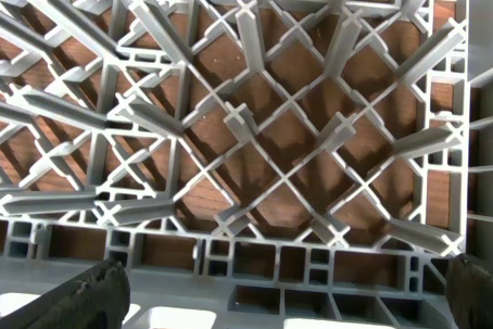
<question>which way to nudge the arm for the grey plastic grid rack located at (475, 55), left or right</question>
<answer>Should be right.</answer>
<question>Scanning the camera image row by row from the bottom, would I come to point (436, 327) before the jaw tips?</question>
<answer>Yes.</answer>
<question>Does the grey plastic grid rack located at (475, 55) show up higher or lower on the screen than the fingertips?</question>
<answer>In the image, the grey plastic grid rack located at (475, 55) appears higher than the fingertips.</answer>
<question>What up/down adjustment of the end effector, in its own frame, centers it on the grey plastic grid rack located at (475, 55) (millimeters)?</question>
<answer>Go 24 mm up.</answer>
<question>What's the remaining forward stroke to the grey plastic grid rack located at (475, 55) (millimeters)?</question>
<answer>Roughly 177 mm ahead of the tips.</answer>
